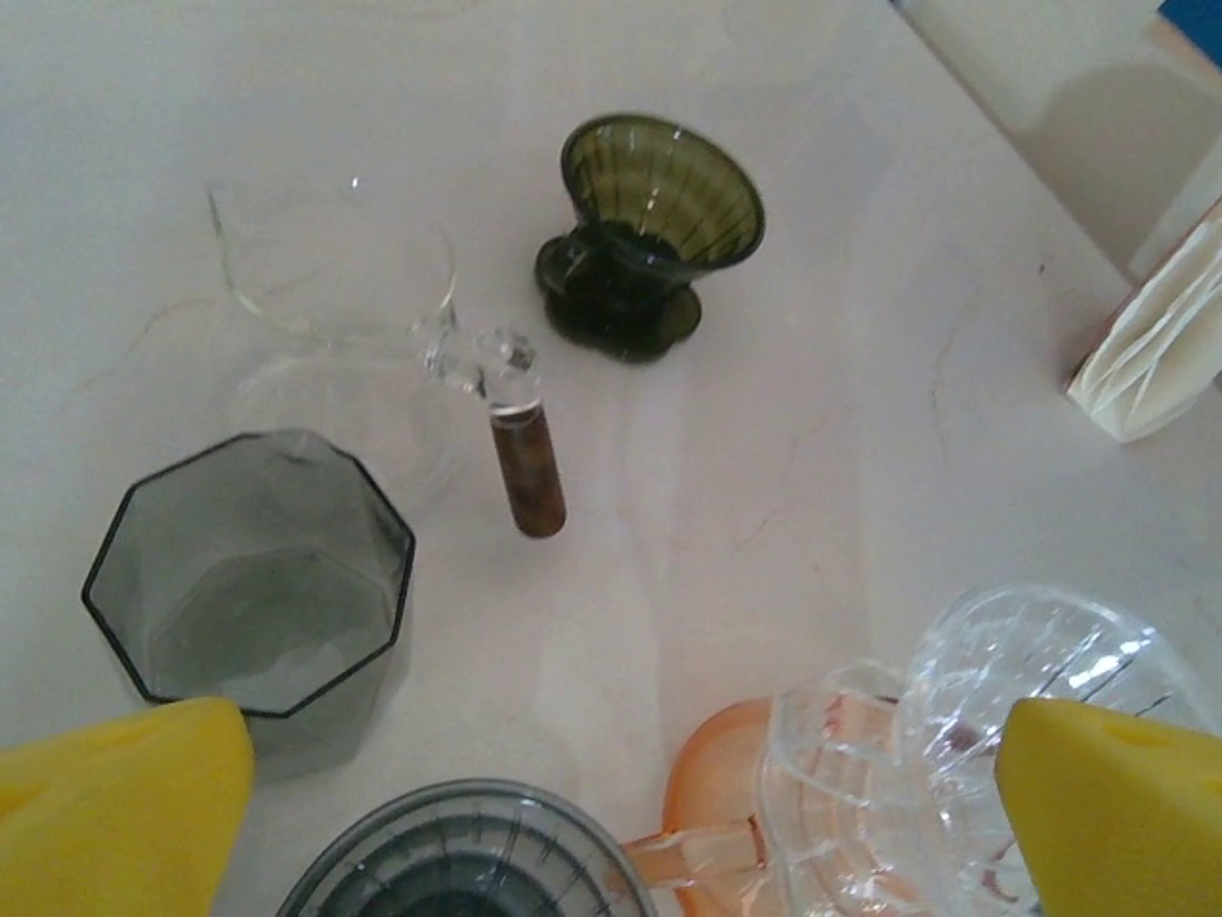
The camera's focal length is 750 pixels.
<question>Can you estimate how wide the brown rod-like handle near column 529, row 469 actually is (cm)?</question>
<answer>2.1 cm.</answer>
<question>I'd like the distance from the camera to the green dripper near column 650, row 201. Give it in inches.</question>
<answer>15.9 in.</answer>
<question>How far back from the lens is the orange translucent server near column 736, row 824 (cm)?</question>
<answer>23.7 cm.</answer>
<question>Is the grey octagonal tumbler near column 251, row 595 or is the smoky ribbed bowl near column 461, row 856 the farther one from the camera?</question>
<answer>The grey octagonal tumbler.</answer>
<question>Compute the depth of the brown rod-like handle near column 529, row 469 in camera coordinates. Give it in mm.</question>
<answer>280 mm.</answer>
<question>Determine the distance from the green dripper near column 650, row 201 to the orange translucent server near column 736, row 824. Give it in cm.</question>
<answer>30.6 cm.</answer>
